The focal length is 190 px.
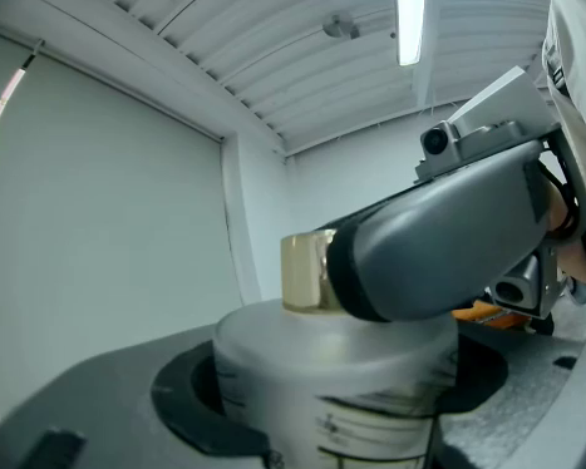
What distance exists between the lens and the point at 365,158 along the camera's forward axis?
95.55 inches

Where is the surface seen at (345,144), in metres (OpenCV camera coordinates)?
(0.750, -1.346, 2.560)

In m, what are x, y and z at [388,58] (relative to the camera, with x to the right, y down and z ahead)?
(0.959, -1.976, 1.425)

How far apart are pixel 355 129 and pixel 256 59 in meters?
1.610

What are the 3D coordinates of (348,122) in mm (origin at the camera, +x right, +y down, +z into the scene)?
(752, -1645, 2403)

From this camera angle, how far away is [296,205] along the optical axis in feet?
9.368

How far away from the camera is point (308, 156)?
2816 millimetres

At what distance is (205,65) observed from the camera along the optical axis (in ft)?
4.632

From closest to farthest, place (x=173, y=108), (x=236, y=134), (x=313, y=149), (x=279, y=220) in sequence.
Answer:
(x=173, y=108)
(x=236, y=134)
(x=279, y=220)
(x=313, y=149)

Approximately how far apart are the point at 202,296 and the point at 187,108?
5.452ft

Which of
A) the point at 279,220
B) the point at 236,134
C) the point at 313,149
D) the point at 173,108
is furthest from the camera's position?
the point at 313,149

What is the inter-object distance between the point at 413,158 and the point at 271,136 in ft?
6.603

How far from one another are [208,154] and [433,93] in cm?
297.5

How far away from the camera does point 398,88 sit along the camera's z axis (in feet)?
6.102

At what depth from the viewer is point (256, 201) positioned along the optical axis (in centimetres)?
202.9

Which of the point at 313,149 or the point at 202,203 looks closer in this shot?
the point at 202,203

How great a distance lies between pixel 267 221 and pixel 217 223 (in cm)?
55.5

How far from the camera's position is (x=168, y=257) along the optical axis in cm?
129.7

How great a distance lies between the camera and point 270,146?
99.83 inches

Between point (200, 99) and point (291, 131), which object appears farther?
point (291, 131)

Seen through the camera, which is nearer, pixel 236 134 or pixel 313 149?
pixel 236 134

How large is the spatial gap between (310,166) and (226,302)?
2.182 metres

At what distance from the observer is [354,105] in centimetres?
220.1
